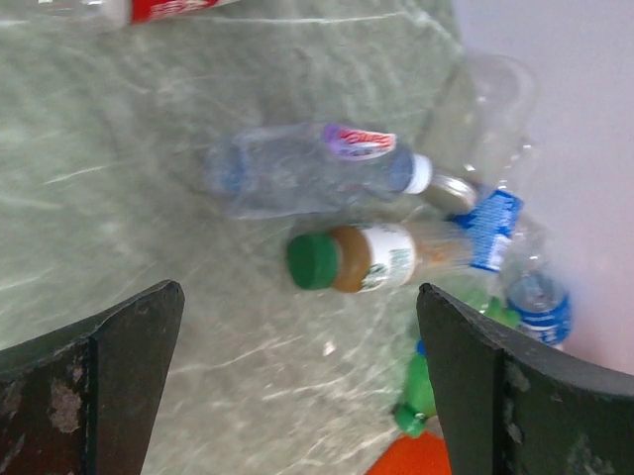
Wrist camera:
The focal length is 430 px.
**Would point x=620, y=332 be farther from the viewpoint than point x=214, y=304? True or false?**
True.

**Along the viewing direction, how far away is point x=247, y=81?**
28.2cm.

**Which is closer to where the photo was taken from, point x=43, y=291 or point x=525, y=45?**
Point x=43, y=291.

**I want to know how far point x=238, y=34 is from the camera.**
27.3cm.

**From this vantage point, how far off is point x=155, y=61?**
24.6cm.

**Compute the norm of the vector from point x=247, y=81 to point x=525, y=45.**
25.8cm.

**How far do you reckon point x=155, y=61 is from point x=43, y=291?**
14.4cm.

